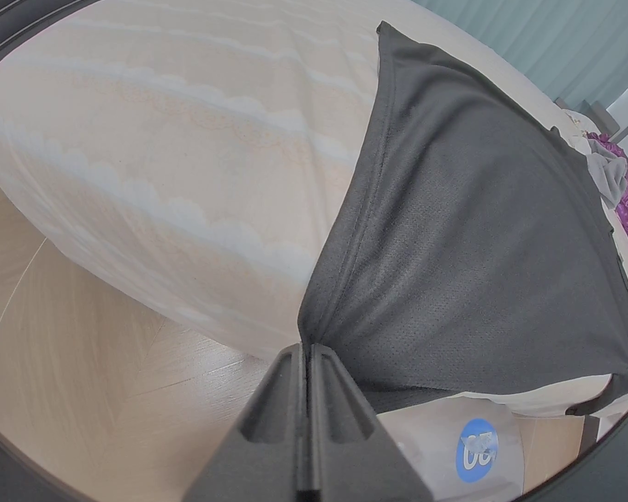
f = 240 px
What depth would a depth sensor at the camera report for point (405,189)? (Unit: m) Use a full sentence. Point (405,189) sits 0.137 meters from the camera.
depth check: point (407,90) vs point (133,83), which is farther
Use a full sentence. Of point (407,90) and point (133,83), the one sitting further away is point (407,90).
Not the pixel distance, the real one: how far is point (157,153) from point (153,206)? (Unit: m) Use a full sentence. Measured in 3D, the distance from point (157,153) to point (153,206) is 0.029 meters.
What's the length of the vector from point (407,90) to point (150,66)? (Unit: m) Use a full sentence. A straight line from point (407,90) to point (150,66) would be 0.210 meters long.
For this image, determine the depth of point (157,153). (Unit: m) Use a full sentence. Point (157,153) is at a depth of 0.105 meters.
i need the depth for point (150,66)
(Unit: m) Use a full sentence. Point (150,66) has a depth from the camera of 0.120 meters.
